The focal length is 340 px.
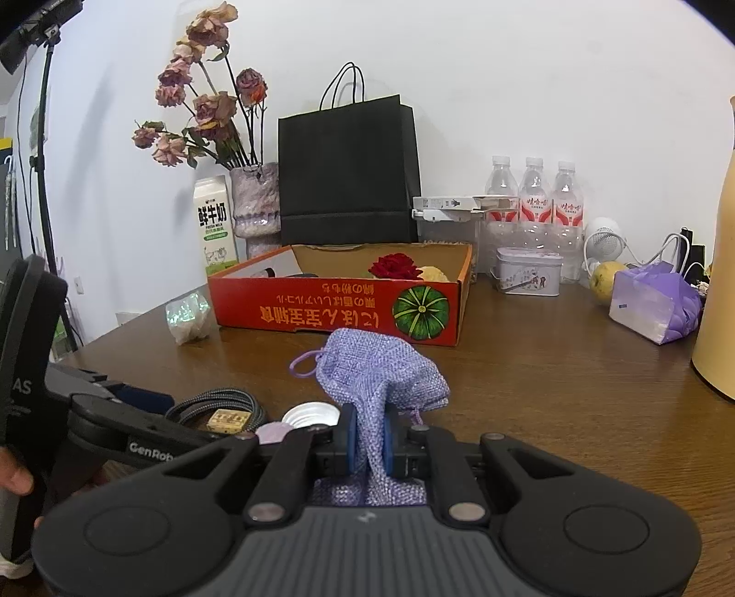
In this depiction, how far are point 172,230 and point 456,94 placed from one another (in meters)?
0.837

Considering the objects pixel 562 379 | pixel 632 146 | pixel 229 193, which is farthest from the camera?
pixel 229 193

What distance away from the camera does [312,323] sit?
390 millimetres

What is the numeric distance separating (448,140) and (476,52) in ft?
0.664

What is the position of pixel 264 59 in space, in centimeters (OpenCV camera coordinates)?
(-24.3, -63.4, 58.1)

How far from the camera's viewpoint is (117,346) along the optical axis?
0.408 meters

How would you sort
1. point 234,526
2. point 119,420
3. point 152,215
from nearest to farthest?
1. point 234,526
2. point 119,420
3. point 152,215

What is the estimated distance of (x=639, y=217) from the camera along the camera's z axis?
473 mm

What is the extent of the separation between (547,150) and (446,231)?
26.3 centimetres

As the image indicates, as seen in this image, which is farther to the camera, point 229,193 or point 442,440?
point 229,193

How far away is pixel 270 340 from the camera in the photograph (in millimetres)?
395

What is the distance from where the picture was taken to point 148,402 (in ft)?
0.767

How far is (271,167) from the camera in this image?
0.585 m

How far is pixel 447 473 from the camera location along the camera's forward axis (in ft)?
0.230

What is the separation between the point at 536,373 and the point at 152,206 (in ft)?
3.580

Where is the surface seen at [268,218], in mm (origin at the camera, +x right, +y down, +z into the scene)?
(-195, -219, 619)

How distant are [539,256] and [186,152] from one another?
2.246ft

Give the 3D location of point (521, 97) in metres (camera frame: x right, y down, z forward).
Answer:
(0.280, -0.431, 0.471)

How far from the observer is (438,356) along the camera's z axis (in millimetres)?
331

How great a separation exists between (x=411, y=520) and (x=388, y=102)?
56.7 cm

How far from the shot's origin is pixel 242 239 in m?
0.684

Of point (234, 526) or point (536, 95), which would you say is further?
point (536, 95)

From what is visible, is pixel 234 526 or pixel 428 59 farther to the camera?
pixel 428 59
